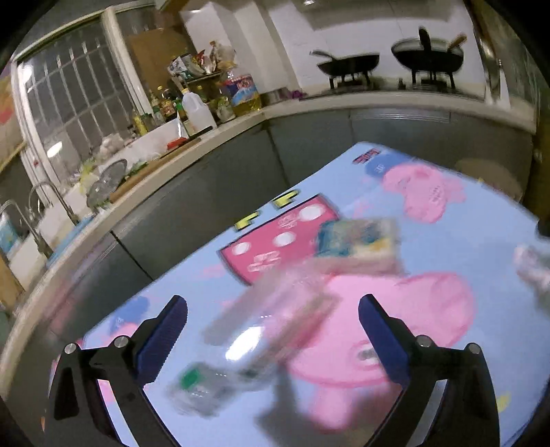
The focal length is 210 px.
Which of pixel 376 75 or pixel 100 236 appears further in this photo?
pixel 376 75

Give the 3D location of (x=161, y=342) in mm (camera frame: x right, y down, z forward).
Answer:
(-49, 47, 75)

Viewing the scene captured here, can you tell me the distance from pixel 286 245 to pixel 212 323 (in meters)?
0.155

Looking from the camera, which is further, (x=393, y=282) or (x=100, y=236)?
(x=100, y=236)

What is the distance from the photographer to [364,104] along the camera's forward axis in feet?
1.850

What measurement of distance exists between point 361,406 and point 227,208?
0.757 metres

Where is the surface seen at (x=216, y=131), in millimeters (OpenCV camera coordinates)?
(-234, -437, 780)

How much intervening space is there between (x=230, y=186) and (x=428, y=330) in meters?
0.768

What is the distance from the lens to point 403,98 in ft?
1.519

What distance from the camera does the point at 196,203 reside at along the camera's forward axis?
0.685 meters

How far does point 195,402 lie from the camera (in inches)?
5.80

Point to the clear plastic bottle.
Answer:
(254, 340)

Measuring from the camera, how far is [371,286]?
0.220m

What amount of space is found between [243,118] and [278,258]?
0.793 meters

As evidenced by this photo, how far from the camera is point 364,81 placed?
695mm

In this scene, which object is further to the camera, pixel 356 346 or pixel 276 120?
pixel 276 120

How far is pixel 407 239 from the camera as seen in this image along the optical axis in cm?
24.5

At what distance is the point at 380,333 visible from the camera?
0.262 ft
